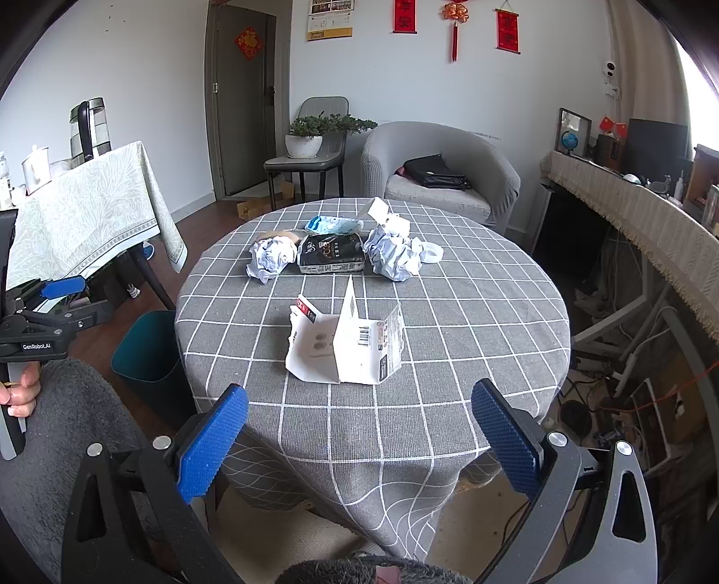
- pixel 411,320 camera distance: 25.3 cm
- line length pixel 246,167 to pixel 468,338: 283.5 cm
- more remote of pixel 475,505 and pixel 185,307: Pixel 475,505
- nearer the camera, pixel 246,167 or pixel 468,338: Pixel 468,338
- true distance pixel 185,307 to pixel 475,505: 75.7 cm
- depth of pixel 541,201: 124.5 cm
